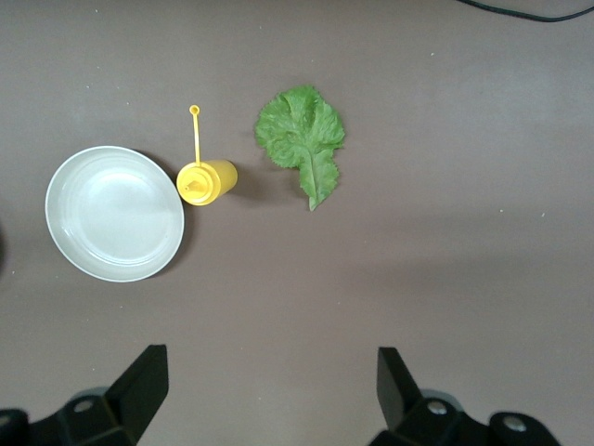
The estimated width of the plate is 19.7 cm.
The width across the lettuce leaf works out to 14.1 cm.
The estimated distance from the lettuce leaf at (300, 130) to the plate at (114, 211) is 29.7 cm.
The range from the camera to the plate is 52.8 cm.
